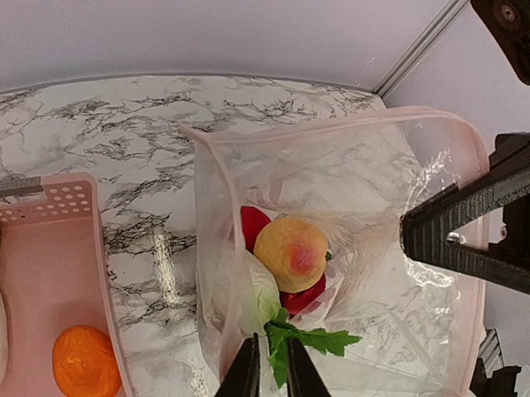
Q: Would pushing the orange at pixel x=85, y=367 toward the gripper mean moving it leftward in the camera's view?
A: no
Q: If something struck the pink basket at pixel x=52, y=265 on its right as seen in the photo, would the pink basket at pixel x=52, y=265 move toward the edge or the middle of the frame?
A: the edge
